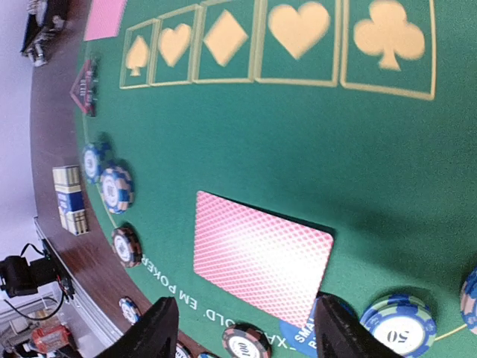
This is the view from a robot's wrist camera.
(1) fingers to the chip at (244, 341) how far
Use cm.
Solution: about 9 centimeters
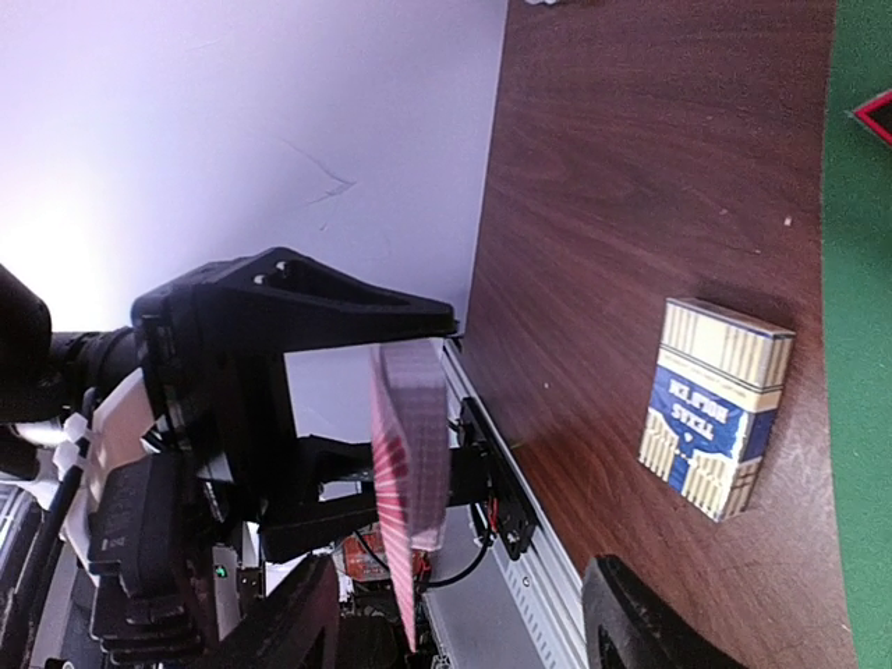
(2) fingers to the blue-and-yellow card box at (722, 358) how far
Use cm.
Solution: about 15 centimeters
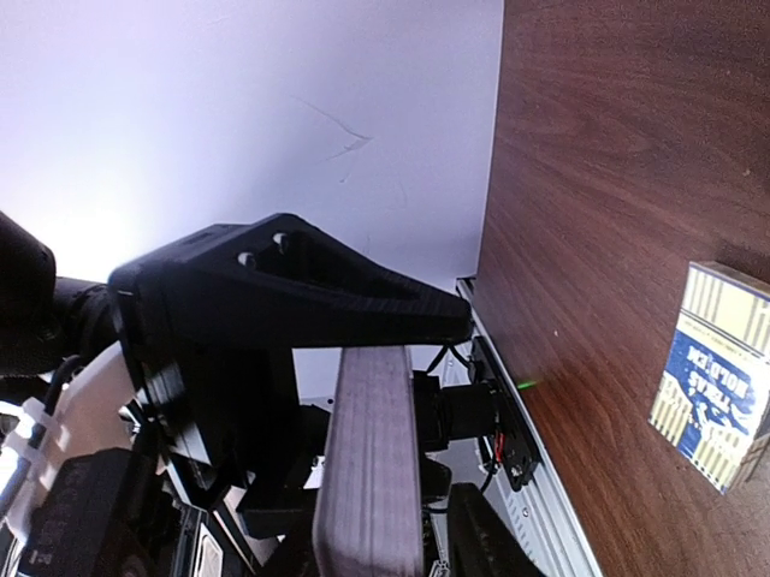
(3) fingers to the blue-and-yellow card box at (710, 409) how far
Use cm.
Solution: about 15 centimeters
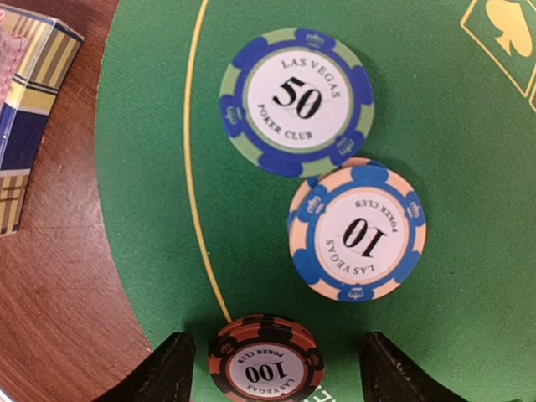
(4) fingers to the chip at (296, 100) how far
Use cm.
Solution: about 8 centimeters
